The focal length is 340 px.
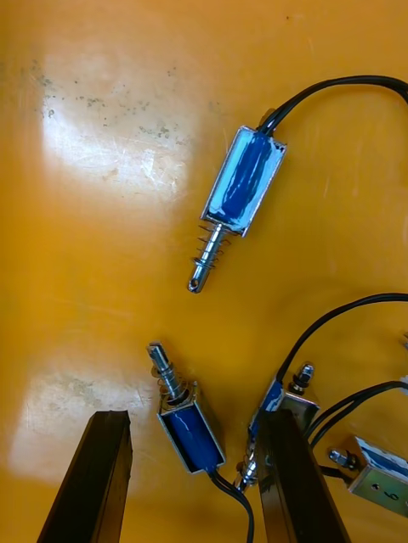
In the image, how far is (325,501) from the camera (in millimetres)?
70

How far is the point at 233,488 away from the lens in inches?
5.08

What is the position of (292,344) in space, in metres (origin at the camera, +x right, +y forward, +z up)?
(0.035, 0.122, -0.030)

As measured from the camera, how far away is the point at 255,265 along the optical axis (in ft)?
0.38

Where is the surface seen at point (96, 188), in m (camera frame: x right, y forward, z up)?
(-0.034, 0.113, 0.025)

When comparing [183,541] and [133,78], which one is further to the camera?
[183,541]

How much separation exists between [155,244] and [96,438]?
6.2 cm

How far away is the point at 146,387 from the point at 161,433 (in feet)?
0.07

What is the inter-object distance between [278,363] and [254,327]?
0.055 ft

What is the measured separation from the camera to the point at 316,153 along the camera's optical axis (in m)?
0.11

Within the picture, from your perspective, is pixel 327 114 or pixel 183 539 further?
pixel 183 539

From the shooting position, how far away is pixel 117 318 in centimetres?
12.2

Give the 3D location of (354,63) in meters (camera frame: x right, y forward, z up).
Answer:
(0.050, 0.103, 0.062)

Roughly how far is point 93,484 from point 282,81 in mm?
123

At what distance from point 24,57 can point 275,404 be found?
0.464 ft

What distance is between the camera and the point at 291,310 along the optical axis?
4.71 inches

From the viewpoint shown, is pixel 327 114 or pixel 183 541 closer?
pixel 327 114

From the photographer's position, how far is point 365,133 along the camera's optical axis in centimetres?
10.7

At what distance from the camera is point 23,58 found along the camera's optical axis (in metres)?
0.11

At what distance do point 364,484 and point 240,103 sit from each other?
138 millimetres

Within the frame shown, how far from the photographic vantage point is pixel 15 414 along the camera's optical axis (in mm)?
133
